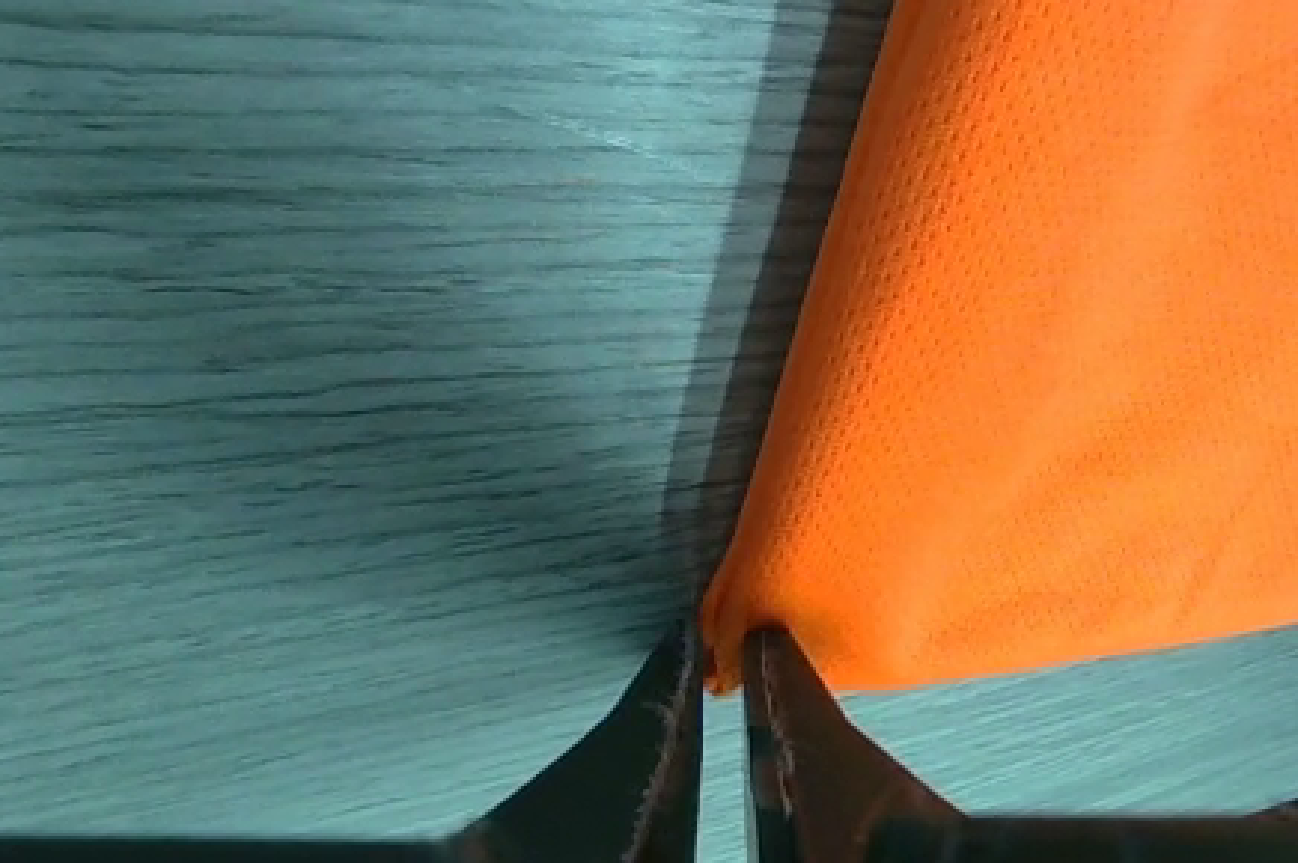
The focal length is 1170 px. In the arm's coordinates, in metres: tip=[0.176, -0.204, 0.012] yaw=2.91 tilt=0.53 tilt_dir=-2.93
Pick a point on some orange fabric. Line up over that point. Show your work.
Orange fabric: pixel (1257, 293)
Where the gripper would land: (726, 637)
Offset right in the picture ≈ 0.078 m
Offset up in the picture ≈ 0.033 m
Picture right, in the arm's axes = (cos(yaw), sin(yaw)) = (cos(2.91), sin(2.91)) = (-0.973, 0.230)
Picture up, in the arm's axes = (-sin(yaw), cos(yaw)) = (-0.230, -0.973)
Move = offset right · picture right + offset up · picture up = 0.078 · (-0.973, 0.230) + 0.033 · (-0.230, -0.973) = (-0.083, -0.014) m
Target = tip + move = (0.176, -0.204) + (-0.083, -0.014) = (0.093, -0.218) m
Distance to move = √((-0.083)² + (-0.014)²) = 0.084 m
Lined up before moving (within 0.02 m)? 0.084 ≥ 0.02, so no
